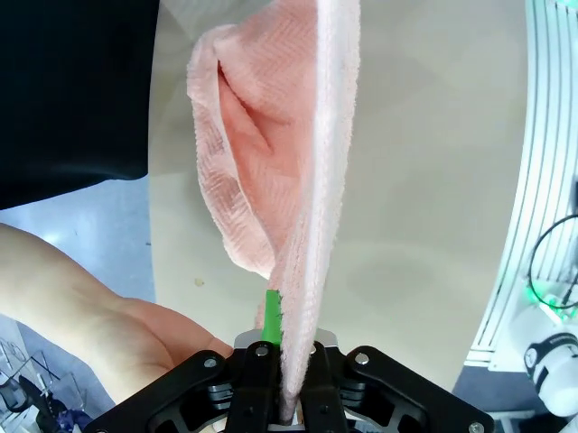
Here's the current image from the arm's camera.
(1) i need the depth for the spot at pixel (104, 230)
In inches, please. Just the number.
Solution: 68.0
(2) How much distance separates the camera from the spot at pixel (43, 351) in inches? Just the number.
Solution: 90.5
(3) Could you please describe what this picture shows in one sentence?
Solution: A black gripper holds a pink cloth above a beige surface, with a person's hand and forearm reaching in from the left.
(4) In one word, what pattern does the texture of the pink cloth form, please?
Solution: Zigzag
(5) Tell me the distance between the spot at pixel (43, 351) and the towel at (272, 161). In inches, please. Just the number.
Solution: 126.6
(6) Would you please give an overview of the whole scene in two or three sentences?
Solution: A pink, towel-like cloth is held in the jaws of a black gripper over a beige tabletop. A person's bare arm reaches in from the left, and something black fills the upper left corner. On the right are a pale ridged strip, a dark cable, some green light and a piece of white equipment.
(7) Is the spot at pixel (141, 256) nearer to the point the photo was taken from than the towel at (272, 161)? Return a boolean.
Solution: False
